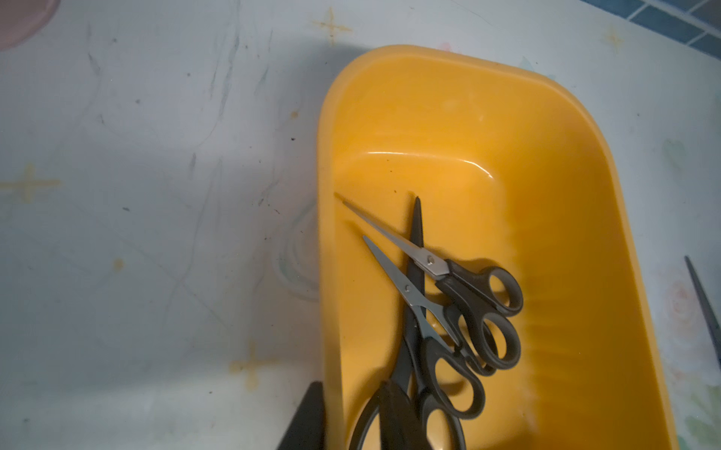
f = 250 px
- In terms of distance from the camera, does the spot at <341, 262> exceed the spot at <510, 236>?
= No.
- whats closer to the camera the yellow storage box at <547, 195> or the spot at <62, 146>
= spot at <62, 146>
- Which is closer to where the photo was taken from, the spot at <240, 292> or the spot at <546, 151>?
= spot at <240, 292>
